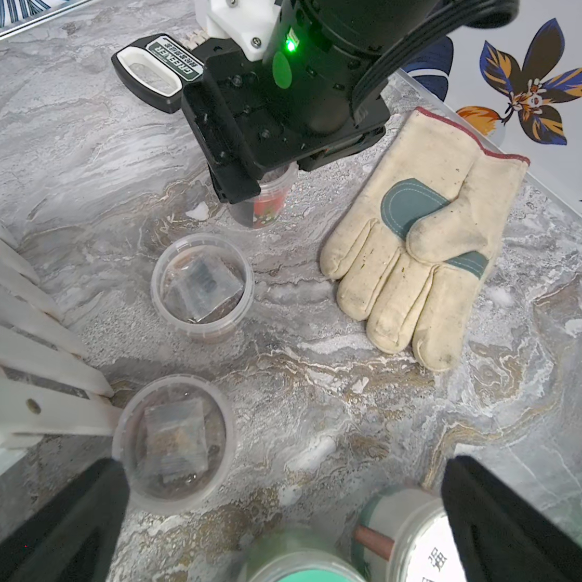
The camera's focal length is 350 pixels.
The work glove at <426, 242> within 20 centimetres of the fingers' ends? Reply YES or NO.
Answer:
NO.
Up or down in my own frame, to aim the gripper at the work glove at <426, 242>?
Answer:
Down.
